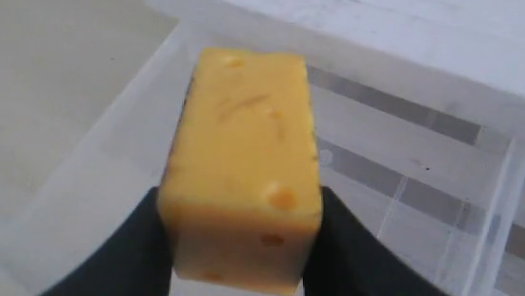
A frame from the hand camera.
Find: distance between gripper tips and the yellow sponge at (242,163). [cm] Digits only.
2.7
